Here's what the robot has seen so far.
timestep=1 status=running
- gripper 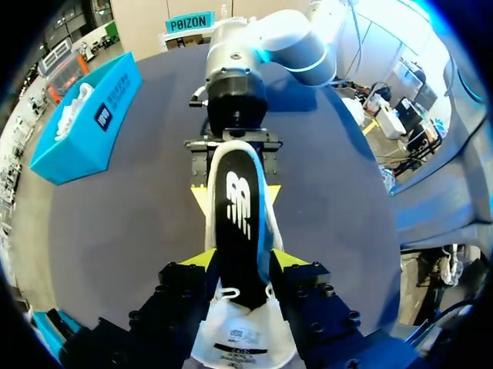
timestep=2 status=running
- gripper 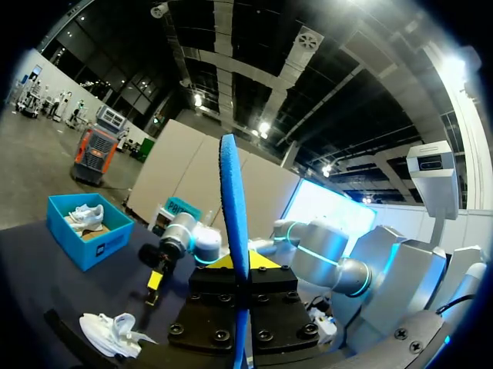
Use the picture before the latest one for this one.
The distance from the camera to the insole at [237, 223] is 15.4 centimetres.
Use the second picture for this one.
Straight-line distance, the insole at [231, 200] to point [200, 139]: 257.6 centimetres.
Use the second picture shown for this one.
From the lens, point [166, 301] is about 46.8 centimetres away.
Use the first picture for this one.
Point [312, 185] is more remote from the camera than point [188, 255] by 5.1 centimetres.
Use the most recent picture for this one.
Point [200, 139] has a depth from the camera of 242.6 centimetres.
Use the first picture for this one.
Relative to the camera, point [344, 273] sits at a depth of 21.8 centimetres.
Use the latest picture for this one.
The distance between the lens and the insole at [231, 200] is 7.4 centimetres.
